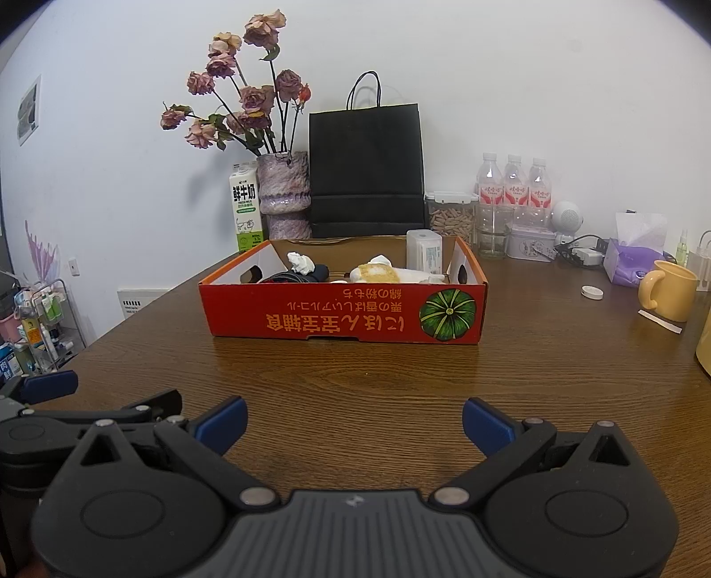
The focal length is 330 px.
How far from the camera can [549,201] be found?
65.8 centimetres

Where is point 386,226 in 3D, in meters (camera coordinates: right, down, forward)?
(0.066, -0.212, 0.717)

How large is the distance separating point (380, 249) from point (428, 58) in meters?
0.543

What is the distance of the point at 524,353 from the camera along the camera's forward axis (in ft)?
1.091

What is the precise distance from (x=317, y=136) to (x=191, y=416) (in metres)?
0.651

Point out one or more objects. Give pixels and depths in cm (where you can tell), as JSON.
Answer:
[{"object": "white plastic container", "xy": [425, 251], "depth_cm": 46.4}, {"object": "tissue pack", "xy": [631, 264], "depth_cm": 48.1}, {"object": "yellow mug", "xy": [671, 289]}, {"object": "white cap", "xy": [592, 292], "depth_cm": 45.2}]

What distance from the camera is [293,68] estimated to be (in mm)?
683

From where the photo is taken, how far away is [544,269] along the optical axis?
58.4cm

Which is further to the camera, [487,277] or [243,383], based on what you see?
[487,277]

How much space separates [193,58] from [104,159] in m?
0.578

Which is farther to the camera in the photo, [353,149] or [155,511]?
[353,149]

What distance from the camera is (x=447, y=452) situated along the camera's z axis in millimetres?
225

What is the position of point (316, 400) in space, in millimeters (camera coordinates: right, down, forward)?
(-37, 71, 290)

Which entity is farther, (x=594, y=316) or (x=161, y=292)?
(x=161, y=292)

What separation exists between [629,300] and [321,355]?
1.743 ft

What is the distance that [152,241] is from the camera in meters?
1.032

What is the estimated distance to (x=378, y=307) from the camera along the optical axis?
0.348 metres

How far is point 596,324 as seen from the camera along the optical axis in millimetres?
377
